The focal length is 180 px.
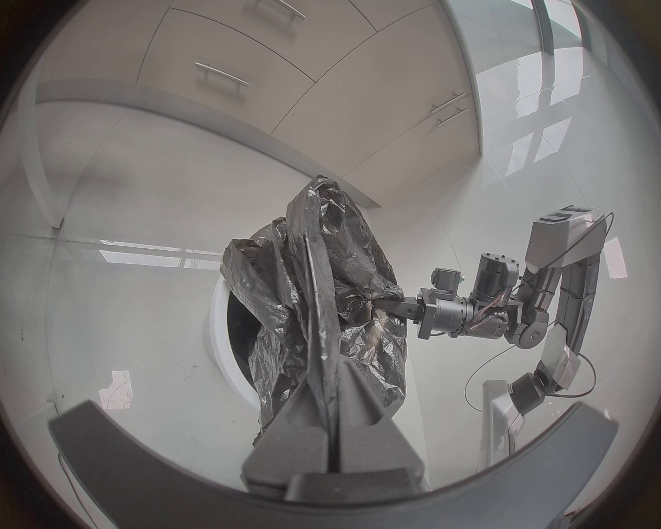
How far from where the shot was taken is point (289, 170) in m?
0.694

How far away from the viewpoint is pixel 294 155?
653 millimetres

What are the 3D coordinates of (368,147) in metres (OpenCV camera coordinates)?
(0.153, -0.469, 0.630)

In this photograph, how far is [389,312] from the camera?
224 millimetres

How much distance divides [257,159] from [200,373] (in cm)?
67.5

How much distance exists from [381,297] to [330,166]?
2.176 feet

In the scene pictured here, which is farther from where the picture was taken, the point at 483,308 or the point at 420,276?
the point at 420,276

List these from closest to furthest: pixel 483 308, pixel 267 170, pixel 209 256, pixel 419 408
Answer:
pixel 483 308 < pixel 209 256 < pixel 267 170 < pixel 419 408

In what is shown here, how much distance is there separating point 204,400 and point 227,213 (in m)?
0.433

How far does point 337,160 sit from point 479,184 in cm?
73.6

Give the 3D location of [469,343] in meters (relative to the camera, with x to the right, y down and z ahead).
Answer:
(0.660, 0.375, 0.672)

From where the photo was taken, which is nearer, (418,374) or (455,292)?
(455,292)

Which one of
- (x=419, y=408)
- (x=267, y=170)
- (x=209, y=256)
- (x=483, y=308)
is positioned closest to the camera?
(x=483, y=308)

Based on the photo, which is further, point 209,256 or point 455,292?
point 209,256

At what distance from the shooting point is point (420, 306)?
22.2 cm

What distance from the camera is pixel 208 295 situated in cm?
32.7

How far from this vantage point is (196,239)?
342 millimetres

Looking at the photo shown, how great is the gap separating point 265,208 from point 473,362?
3.620ft

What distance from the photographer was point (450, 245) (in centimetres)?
80.2

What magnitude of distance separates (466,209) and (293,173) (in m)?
0.859

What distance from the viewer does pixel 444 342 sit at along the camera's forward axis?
2.462 feet

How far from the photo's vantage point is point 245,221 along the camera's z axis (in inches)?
18.02

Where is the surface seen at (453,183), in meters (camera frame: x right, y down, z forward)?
(0.658, -0.436, 0.788)
